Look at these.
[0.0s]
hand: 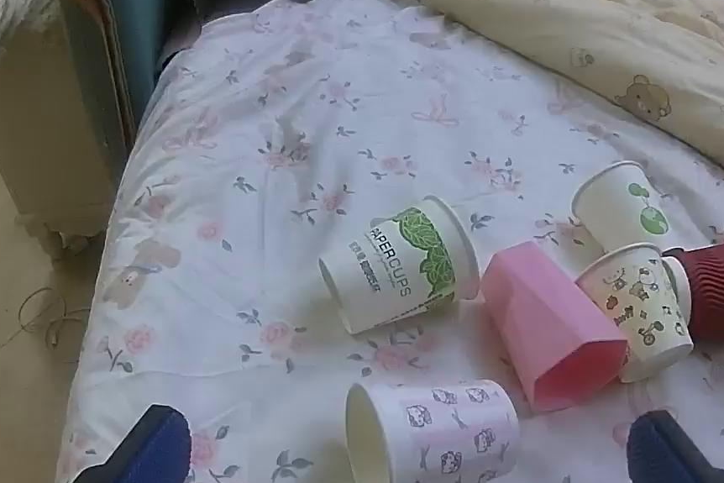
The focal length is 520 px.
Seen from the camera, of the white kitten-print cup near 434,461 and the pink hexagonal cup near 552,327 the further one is the pink hexagonal cup.
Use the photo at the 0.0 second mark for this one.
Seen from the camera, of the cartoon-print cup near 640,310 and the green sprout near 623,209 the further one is the green sprout.
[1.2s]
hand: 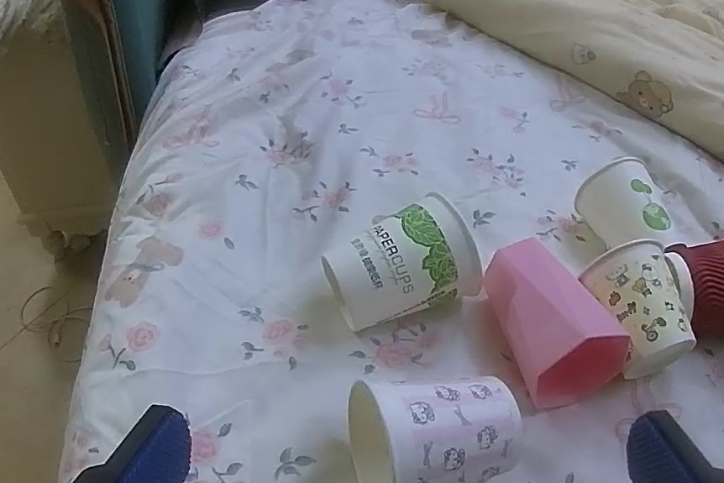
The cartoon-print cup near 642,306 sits 290mm from the camera.
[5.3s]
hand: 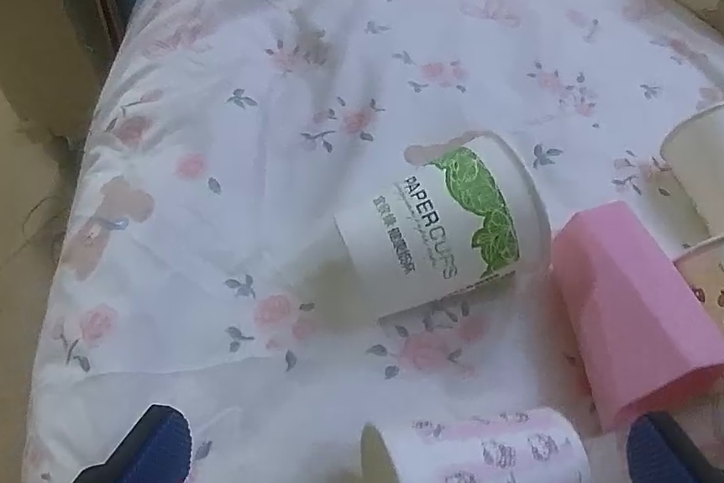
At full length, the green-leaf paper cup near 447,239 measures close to 82mm.
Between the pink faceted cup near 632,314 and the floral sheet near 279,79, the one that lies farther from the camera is the floral sheet.
